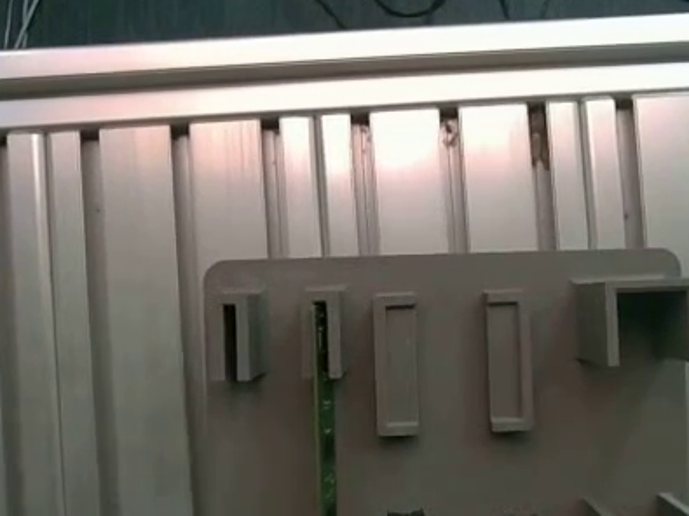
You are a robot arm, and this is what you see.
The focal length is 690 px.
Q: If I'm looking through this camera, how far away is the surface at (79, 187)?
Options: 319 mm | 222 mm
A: 319 mm
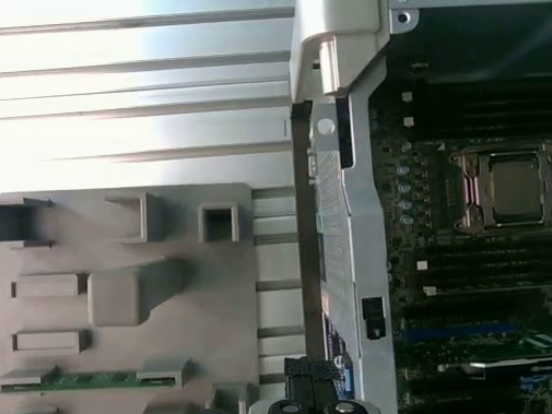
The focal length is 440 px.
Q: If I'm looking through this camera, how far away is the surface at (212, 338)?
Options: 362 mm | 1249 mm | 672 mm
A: 362 mm
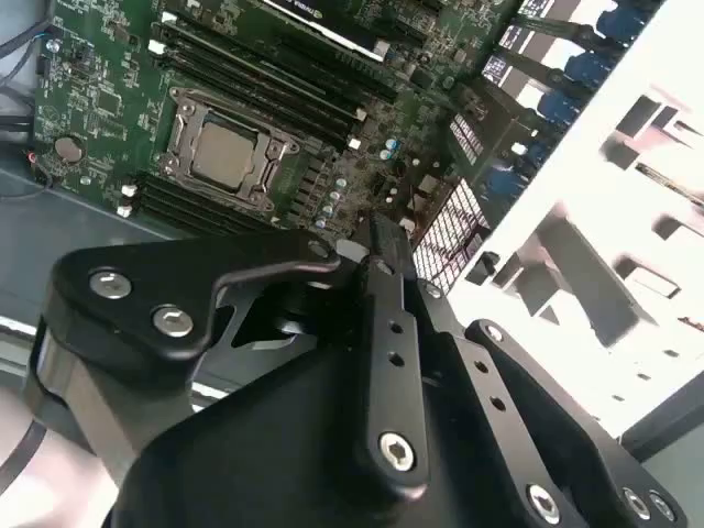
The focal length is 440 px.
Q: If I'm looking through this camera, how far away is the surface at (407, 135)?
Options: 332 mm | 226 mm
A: 332 mm
